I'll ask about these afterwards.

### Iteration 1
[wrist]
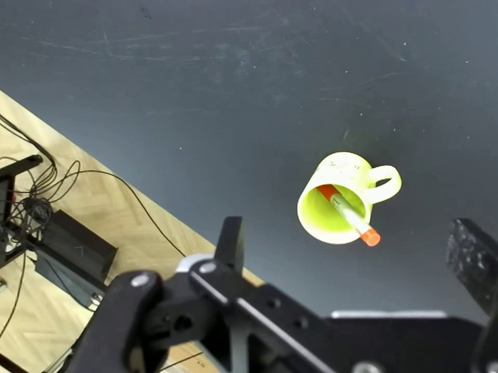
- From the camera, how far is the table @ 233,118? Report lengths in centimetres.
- ~54.9 centimetres
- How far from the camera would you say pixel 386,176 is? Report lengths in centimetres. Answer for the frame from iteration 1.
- ~46.7 centimetres
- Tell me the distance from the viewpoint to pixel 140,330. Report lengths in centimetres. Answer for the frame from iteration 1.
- ~9.4 centimetres

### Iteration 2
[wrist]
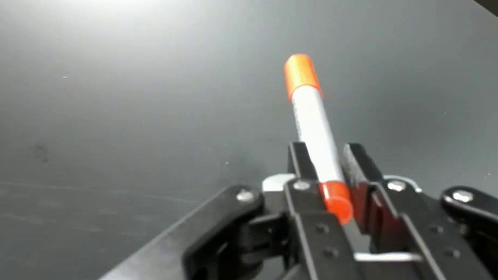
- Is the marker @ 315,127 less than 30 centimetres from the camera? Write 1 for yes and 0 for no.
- 1
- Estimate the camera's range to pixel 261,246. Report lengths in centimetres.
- ~12.1 centimetres
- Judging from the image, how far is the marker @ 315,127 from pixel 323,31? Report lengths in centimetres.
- ~24.8 centimetres
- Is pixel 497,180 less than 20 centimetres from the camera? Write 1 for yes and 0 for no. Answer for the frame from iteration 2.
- 0
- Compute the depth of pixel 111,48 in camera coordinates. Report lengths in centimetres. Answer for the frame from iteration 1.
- ~57.5 centimetres
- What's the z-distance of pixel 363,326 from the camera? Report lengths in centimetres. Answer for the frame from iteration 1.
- ~9.0 centimetres
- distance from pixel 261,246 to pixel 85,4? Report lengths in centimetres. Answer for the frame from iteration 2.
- ~38.8 centimetres
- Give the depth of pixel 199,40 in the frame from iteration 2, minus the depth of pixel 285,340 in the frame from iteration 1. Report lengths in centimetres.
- 32.5 centimetres
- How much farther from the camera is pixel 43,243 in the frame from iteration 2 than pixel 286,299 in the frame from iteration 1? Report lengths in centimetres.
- 26.0 centimetres
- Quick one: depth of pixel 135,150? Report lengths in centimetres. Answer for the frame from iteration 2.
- ~37.3 centimetres
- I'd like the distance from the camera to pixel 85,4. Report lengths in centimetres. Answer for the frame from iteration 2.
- ~41.8 centimetres
